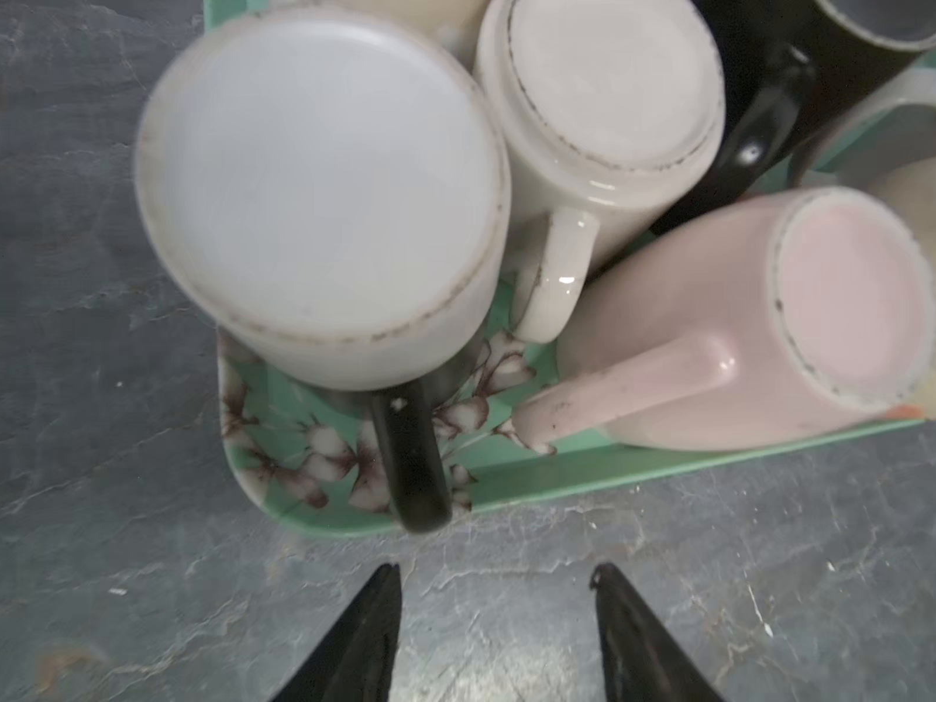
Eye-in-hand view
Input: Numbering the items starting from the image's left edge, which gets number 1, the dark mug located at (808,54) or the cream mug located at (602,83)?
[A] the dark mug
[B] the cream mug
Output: [B] the cream mug
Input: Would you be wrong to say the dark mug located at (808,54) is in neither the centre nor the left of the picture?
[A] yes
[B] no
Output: [B] no
